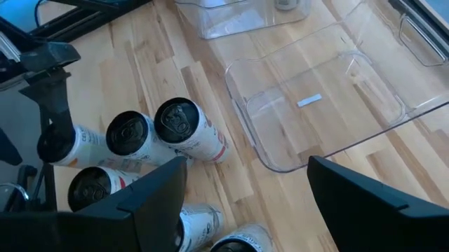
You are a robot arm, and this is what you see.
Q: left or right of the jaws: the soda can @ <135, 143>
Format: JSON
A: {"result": "left"}
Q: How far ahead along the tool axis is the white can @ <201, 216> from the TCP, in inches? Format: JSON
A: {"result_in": 5}
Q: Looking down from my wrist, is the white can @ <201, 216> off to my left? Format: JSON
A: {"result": true}
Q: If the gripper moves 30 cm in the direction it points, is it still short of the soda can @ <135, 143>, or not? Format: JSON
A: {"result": false}
